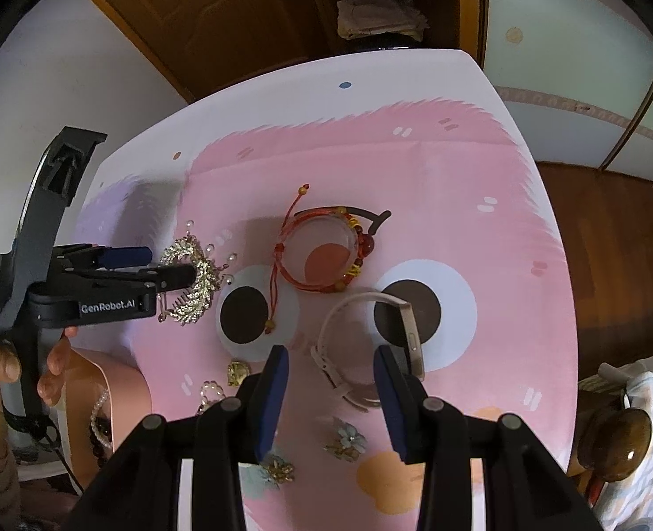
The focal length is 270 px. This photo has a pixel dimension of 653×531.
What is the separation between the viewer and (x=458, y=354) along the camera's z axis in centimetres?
14.1

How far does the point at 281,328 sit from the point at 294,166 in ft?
0.437

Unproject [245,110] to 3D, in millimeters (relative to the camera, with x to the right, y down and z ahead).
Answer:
(-95, -184, 271)

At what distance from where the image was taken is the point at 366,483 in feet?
0.418

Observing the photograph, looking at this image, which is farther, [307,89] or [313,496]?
[307,89]

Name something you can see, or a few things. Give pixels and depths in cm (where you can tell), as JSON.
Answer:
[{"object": "pink tray", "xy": [126, 389], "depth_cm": 16.6}, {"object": "clear bangle", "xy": [325, 253]}, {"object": "pearl string", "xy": [100, 416]}, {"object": "mat", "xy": [485, 176], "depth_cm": 17.2}, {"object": "beige watch", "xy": [370, 345]}]

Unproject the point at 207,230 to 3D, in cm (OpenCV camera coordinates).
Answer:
(-10.5, -3.2, 22.2)

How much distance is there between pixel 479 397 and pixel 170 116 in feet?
1.675

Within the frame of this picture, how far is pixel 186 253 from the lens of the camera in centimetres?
22.0

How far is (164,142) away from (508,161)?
408 millimetres

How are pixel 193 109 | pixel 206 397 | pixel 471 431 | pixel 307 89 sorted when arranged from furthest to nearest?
pixel 193 109, pixel 307 89, pixel 206 397, pixel 471 431

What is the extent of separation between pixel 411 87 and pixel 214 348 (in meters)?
0.296

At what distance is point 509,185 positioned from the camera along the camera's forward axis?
164 mm

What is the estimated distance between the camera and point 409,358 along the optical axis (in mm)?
139

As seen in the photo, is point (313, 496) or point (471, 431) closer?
point (471, 431)

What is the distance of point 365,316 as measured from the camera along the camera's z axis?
0.164 m

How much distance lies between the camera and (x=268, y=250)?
19.8 centimetres

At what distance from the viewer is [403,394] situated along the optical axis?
0.264ft
